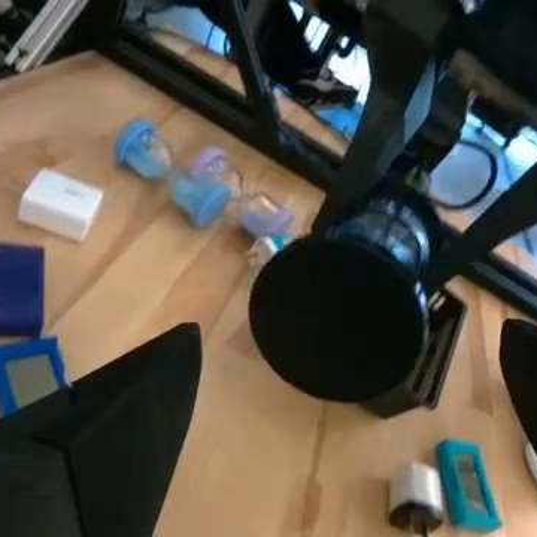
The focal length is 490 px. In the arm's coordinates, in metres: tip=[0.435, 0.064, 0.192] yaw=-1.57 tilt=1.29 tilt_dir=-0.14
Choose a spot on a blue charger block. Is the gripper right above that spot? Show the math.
Blue charger block: at (9, 299)
Going straight down, the gripper lands: below the image
Gap right in the image ≈ -0.122 m
Gap up in the image ≈ 0.128 m
Image right, in the arm's axes = (cos(yaw), sin(yaw)) = (cos(-1.57), sin(-1.57)) = (0.001, -1.000)
Image up, in the arm's axes = (-sin(yaw), cos(yaw)) = (1.000, 0.001)
Move = gap right * image right + gap up * image up = -0.122 * (0.001, -1.000) + 0.128 * (1.000, 0.001) = (0.128, 0.122) m
Target = tip + move = (0.435, 0.064) + (0.128, 0.122) = (0.563, 0.186) m
Distance to move = sqrt(0.128^2 + 0.122^2) = 0.177 m
Lined up (within 0.02 m)? 0.177 >= 0.02, so no
